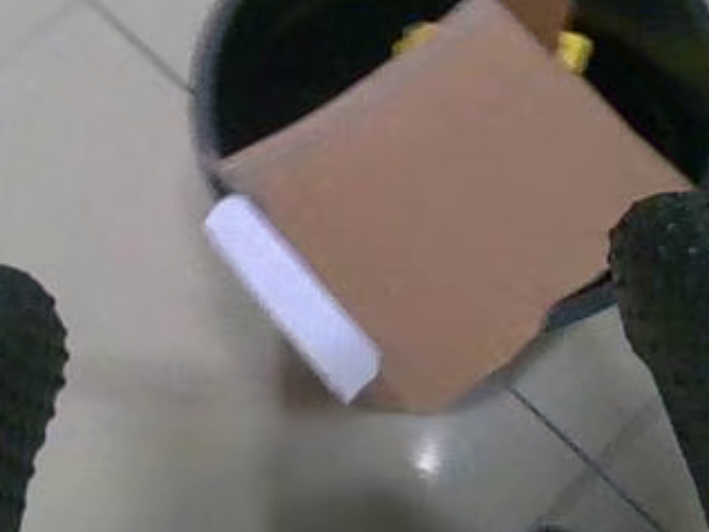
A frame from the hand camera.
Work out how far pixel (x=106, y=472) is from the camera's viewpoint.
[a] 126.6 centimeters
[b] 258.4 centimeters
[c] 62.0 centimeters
c
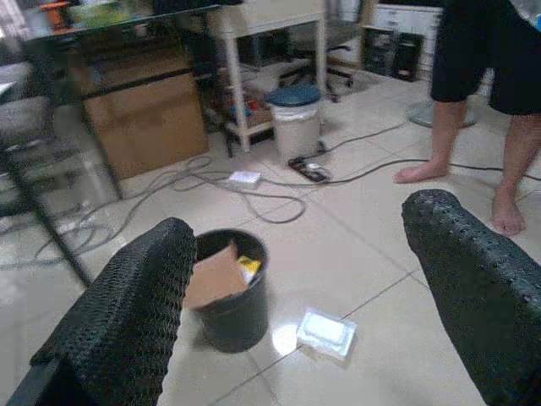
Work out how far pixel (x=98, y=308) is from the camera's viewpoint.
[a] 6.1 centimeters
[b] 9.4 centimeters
a
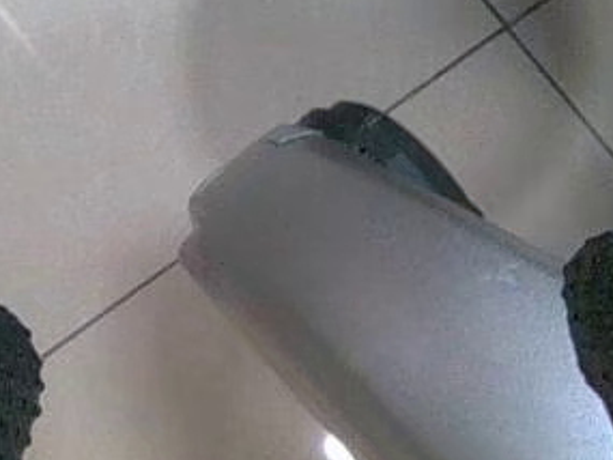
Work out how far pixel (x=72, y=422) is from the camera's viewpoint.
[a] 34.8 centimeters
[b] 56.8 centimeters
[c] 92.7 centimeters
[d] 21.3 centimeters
b
